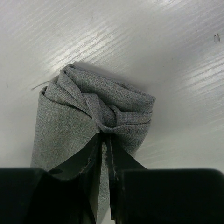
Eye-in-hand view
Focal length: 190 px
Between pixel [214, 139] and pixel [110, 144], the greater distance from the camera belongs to pixel [214, 139].
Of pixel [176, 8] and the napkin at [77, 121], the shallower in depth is pixel [176, 8].
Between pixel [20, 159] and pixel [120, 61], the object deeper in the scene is pixel [20, 159].
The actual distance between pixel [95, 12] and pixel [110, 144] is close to four inches.
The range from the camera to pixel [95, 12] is five inches.
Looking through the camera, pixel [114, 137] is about five inches away.
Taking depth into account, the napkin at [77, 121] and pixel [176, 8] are four inches apart.
